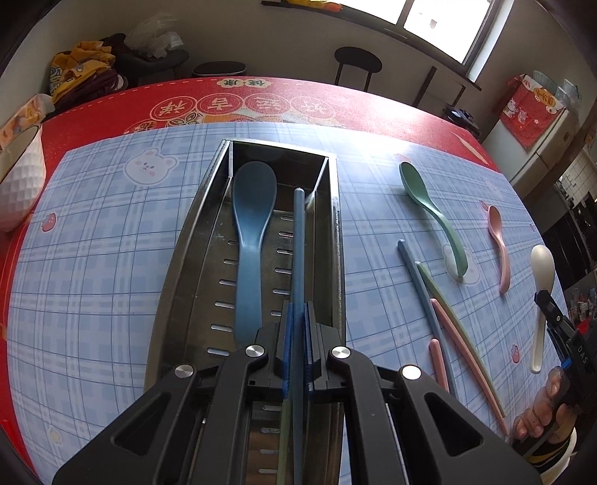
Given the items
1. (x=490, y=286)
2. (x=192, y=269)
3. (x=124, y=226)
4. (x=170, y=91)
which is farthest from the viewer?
(x=170, y=91)

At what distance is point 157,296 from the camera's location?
5.32 inches

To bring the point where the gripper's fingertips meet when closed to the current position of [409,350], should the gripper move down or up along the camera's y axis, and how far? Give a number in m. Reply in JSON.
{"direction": "down", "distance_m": 0.045}

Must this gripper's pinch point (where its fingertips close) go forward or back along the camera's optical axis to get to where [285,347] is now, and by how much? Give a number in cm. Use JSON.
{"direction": "back", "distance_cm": 4.7}

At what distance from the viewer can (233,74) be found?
0.681 metres

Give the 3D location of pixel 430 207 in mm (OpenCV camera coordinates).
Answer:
(149, -46, 222)

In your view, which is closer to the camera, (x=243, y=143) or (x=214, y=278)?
(x=214, y=278)

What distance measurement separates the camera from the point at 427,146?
34.3cm

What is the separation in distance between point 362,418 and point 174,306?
0.099 metres

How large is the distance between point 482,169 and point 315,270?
522 mm

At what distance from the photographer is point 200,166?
0.665 feet

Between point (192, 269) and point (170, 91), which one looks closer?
point (192, 269)

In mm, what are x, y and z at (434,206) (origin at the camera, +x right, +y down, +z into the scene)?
(157, -47, 224)

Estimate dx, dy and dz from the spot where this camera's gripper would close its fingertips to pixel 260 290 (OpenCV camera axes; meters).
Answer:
(-0.022, -0.009, 0.005)

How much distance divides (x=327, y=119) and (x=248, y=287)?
0.920ft

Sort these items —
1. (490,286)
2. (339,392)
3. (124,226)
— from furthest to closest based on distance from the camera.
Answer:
(490,286), (124,226), (339,392)

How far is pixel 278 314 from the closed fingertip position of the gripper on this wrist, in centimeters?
2.3

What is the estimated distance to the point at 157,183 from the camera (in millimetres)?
182

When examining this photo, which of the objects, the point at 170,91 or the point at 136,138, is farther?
the point at 170,91

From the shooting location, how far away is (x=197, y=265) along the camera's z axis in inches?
5.55

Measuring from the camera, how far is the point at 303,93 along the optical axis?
0.343 metres

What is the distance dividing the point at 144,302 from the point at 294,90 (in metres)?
0.399

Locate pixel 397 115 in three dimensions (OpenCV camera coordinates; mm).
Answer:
(211, -276, 387)

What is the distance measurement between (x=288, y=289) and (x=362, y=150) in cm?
21.5

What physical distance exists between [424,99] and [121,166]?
1.636m

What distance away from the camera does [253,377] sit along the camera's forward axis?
69 millimetres

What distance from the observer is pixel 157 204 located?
0.171 meters
